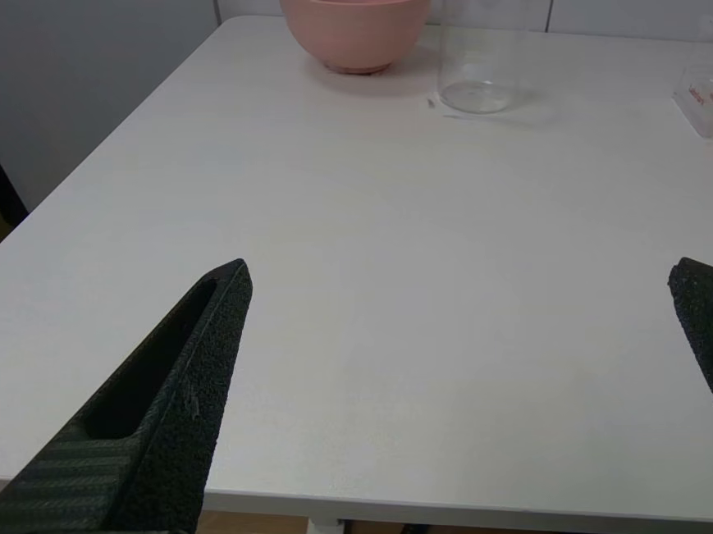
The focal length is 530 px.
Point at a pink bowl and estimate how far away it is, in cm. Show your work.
Pixel: (359, 34)
Opposite edges: (294, 37), (417, 37)
Span in pixels = 417 - 294 = 123 px
True span ≈ 11.4 cm
Depth = focal length * true span / span in pixels = 530 * 11.4 / 123 = 49.1 cm
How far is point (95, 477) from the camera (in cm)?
6.6
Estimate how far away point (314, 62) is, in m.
0.531
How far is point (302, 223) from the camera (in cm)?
34.7
